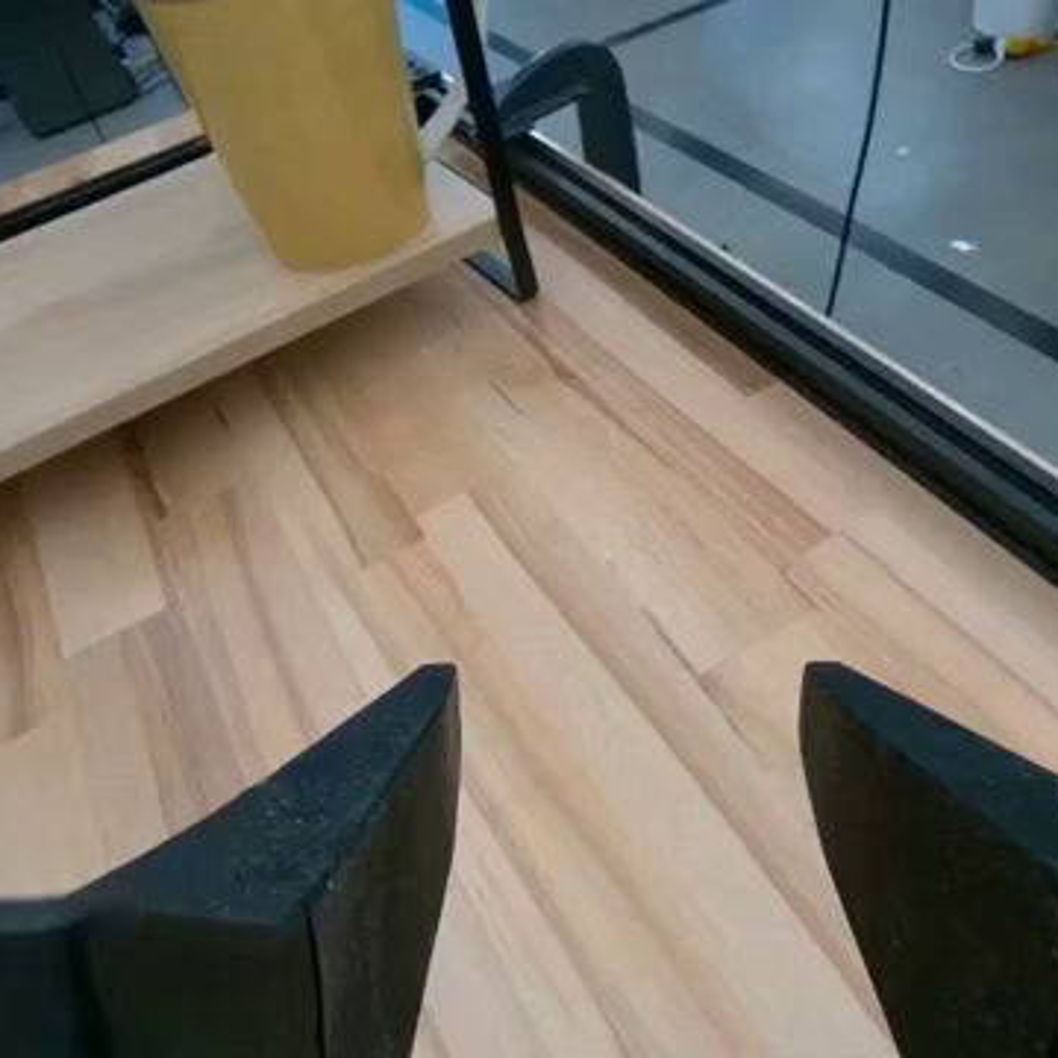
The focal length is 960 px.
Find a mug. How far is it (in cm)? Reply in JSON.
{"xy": [286, 63], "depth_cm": 35.3}
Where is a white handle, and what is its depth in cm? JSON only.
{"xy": [436, 127], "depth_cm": 43.1}
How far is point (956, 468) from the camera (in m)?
0.319
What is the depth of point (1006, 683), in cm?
27.9
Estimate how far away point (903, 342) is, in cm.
163.4
